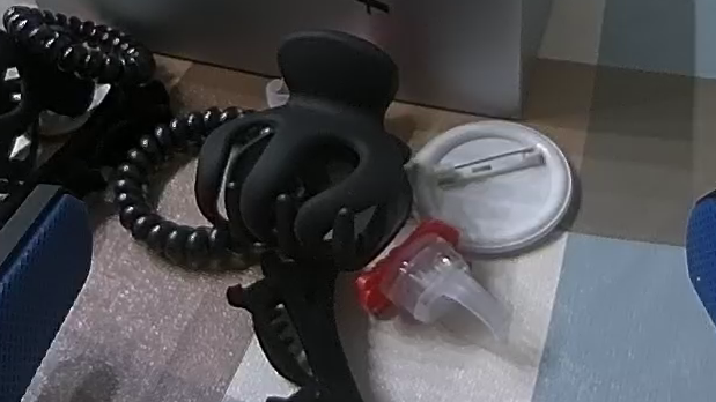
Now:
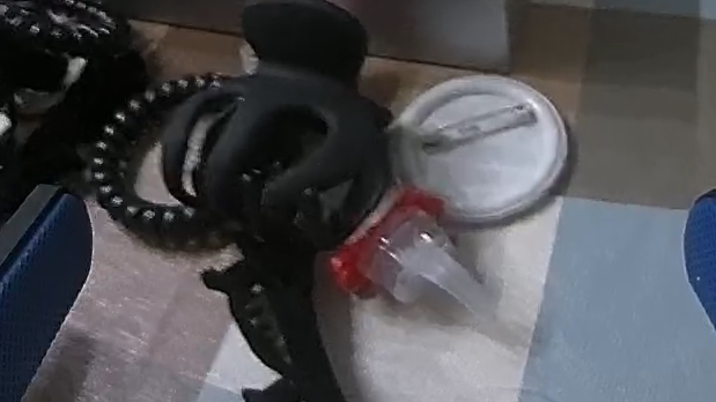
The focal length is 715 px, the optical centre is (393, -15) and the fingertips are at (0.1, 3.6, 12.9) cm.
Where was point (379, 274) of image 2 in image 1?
[400, 295]
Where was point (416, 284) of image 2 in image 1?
[438, 303]
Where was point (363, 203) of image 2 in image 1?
[388, 229]
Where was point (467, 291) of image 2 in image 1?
[487, 308]
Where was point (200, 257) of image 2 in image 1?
[222, 276]
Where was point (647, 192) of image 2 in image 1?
[647, 229]
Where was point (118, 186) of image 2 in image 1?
[141, 207]
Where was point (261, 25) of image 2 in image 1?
[299, 59]
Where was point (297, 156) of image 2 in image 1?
[324, 184]
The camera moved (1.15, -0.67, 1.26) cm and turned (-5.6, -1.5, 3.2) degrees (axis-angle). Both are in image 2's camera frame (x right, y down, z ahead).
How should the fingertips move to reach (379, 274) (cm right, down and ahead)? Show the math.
In image 1: (400, 295)
Lens distortion: significant, but it mostly cancels in the depth
Corrected for the turn = (400, 295) rotated by (5.6, 1.5, -3.2) degrees = (433, 214)
Disparity in y = 214 − 274 = -60 px
Pixels from centre = 214 − (-15) = 229 px
Depth = (focal length × move down − pixels from centre × move ahead) ÷ disparity = (715 × (-0.67) − 229 × 1.26) ÷ (-60) = (-479.05 − 288.54) ÷ (-60) = -767.59 ÷ (-60) = 12.8 cm
Right of the camera ≈ -0.3 cm
Down from the camera ≈ 5.5 cm
Offset = (right, down, depth) − fingertips = (-0.3, 5.5, 12.8) − (0.1, 3.6, 12.9) = (-0.4, 1.9, -0.1) cm
Between the fingers? maybe
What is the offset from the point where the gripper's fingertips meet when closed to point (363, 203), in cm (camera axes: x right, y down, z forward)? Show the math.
In image 1: (388, 229)
Lens distortion: small
Corrected for the turn = (388, 229) rotated by (5.6, 1.5, -3.2) degrees = (418, 153)
Disparity in x = 418 − 363 = 55 px
Pixels from centre = 418 − 393 = 25 px
Depth = (focal length × move right − pixels from centre × move ahead) ÷ disparity = (715 × 1.15 − 25 × 1.26) ÷ 55 = (822.25 − 31.5) ÷ 55 = 790.75 ÷ 55 = 14.4 cm
Right of the camera ≈ -0.6 cm
Down from the camera ≈ 4.6 cm
Offset = (right, down, depth) − fingertips = (-0.6, 4.6, 14.4) − (0.1, 3.6, 12.9) = (-0.7, 1.0, 1.5) cm
Between the fingers? maybe
